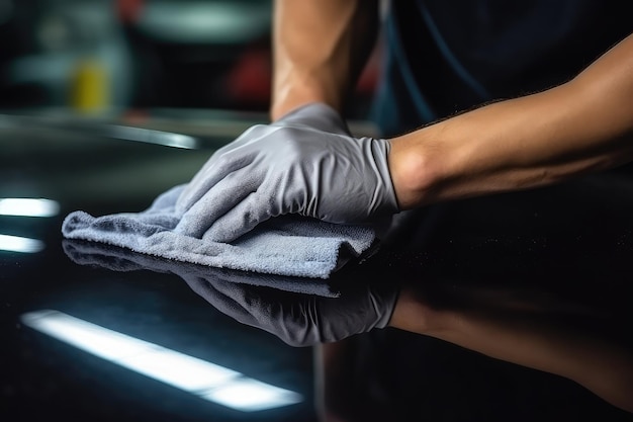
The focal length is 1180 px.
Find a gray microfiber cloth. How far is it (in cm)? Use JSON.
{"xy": [238, 254], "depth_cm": 96.1}
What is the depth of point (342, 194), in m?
0.990
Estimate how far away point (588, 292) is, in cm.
93.1
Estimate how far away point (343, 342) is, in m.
0.834
